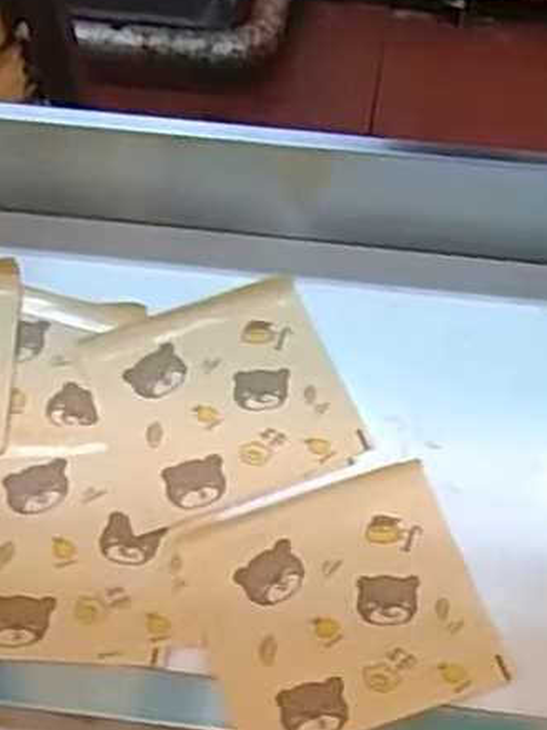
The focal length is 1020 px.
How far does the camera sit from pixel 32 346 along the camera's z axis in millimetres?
671

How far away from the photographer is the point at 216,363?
0.66 metres

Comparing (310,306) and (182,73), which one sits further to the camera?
(182,73)

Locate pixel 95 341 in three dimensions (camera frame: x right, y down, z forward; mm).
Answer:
(-113, -14, 667)

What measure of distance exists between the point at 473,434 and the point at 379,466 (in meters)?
0.06

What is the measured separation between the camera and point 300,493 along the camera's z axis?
0.60m

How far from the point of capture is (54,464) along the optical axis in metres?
0.62

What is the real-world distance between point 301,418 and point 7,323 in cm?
20.4

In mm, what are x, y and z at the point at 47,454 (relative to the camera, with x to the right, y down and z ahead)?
(-136, 55, 630)

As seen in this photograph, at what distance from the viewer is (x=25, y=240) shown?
79.7 centimetres

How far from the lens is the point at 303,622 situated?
55.8cm

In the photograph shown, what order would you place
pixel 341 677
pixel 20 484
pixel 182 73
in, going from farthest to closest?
pixel 182 73, pixel 20 484, pixel 341 677

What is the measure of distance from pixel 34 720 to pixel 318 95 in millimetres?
1375

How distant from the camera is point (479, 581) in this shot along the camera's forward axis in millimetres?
565

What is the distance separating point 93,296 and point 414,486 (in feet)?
0.80

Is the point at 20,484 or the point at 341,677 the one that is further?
the point at 20,484

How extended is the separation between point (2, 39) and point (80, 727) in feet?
2.39

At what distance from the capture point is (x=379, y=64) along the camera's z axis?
187.8cm

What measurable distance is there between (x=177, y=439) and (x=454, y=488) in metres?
0.17

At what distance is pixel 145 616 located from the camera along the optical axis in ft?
1.87

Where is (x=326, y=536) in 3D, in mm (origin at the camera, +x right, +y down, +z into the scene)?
(31, 99, 586)

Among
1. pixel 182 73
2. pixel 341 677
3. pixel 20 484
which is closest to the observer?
pixel 341 677
